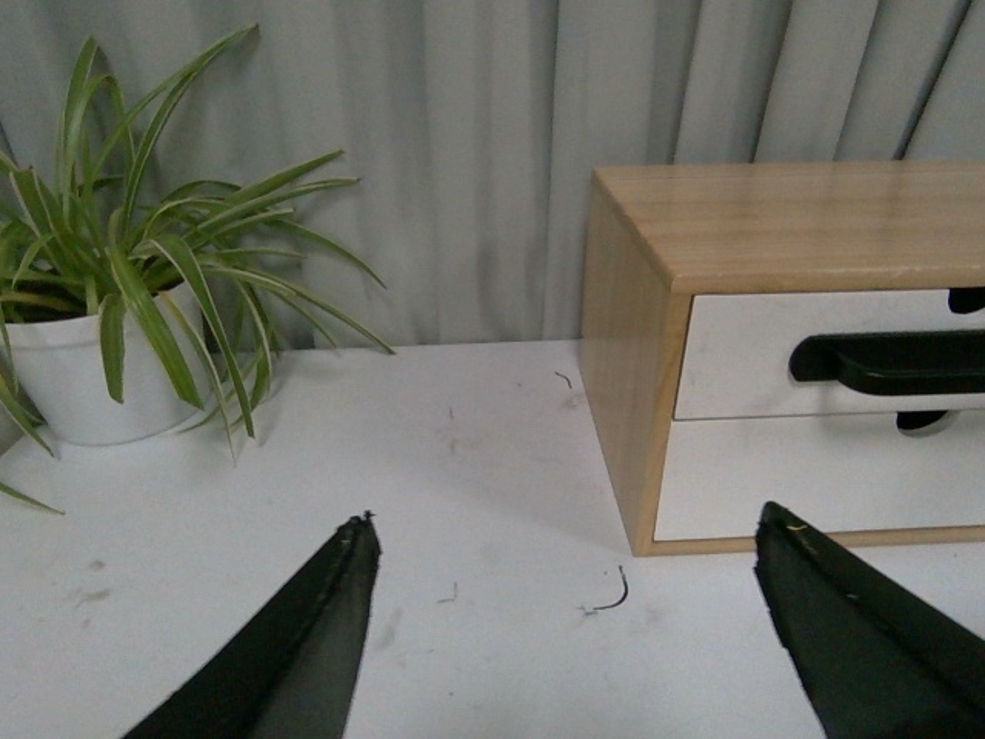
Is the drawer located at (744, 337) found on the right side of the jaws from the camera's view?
yep
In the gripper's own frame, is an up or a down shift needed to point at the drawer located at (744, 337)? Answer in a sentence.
It's down.
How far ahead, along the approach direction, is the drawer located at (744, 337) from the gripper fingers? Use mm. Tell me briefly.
Close to 220 mm.
